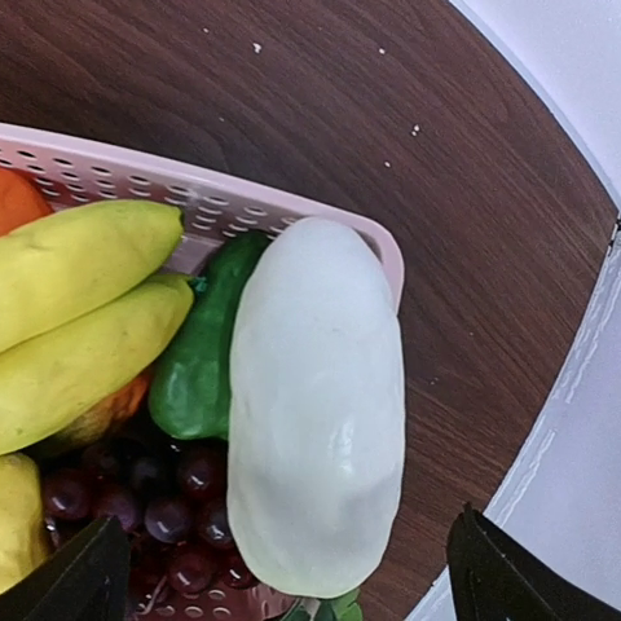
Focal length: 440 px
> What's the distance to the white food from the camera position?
Around 11.7 cm.
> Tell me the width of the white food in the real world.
5.0 cm wide.
